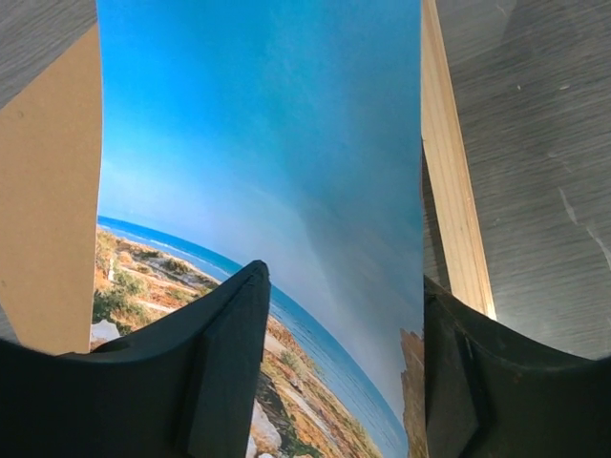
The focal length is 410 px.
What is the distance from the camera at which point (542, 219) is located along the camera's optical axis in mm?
210

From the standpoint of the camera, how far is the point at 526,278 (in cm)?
21.6

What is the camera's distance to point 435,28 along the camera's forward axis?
0.706 feet

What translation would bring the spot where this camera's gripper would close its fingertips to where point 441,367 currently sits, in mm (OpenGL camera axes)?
(20, -13, 57)

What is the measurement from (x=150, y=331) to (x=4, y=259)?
0.347 meters

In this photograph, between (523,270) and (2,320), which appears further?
(2,320)

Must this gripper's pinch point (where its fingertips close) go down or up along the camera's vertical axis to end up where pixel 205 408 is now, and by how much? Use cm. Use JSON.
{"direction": "down", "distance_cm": 1.7}

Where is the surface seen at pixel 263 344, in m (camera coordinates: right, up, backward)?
(-0.014, -0.040, -0.142)

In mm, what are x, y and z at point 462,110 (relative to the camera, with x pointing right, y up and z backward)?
(86, 65, -219)

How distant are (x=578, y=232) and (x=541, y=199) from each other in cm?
2.5

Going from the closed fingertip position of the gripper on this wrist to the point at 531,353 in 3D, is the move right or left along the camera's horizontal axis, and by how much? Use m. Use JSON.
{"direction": "right", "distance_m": 0.030}

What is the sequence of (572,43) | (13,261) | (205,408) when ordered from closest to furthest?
(205,408)
(572,43)
(13,261)

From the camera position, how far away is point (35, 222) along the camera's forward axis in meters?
0.346

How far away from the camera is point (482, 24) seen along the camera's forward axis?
8.24 inches

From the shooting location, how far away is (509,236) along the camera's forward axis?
0.217 m

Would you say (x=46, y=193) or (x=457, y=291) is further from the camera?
(x=46, y=193)

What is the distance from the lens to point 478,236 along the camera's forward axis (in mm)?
222

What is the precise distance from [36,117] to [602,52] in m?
0.377

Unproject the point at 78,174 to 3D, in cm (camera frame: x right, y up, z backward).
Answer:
(-16.8, 4.1, -32.4)

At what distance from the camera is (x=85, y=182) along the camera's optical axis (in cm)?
32.3

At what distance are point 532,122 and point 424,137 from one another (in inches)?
2.27

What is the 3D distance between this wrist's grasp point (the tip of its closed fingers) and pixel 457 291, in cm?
10.6

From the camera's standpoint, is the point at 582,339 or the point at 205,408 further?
the point at 582,339

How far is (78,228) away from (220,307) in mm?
272

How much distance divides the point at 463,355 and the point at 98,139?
310 millimetres

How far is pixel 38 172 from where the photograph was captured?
0.337 m

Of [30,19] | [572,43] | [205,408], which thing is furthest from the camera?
[30,19]
